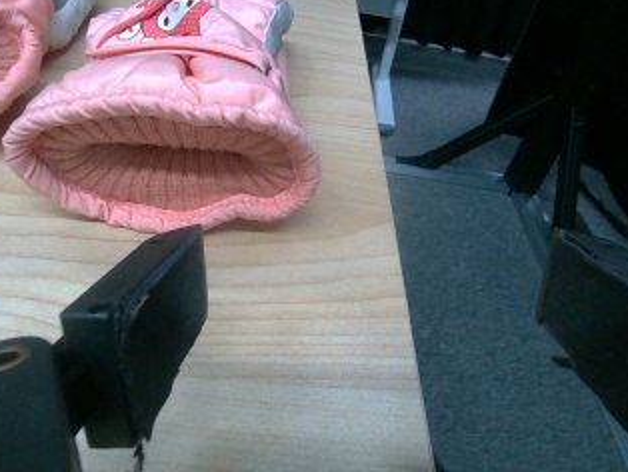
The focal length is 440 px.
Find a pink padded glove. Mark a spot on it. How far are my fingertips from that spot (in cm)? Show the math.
Where the fingertips would meet: pixel (363, 257), depth ≈ 11.2 cm
Pink padded glove: pixel (161, 143), depth ≈ 14.1 cm
Ahead = object depth - fingertip depth = 14.1 - 11.2 = 2.9 cm
Right of the fingertips ≈ -6.4 cm
Down from the fingertips ≈ -3.5 cm
Straight-line distance = √(ahead² + right² + down²) = √(2.9² + (-6.4)² + (-3.5)²) = 7.8 cm
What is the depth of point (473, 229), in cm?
116.4
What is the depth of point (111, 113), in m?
0.12
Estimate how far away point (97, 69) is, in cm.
14.0
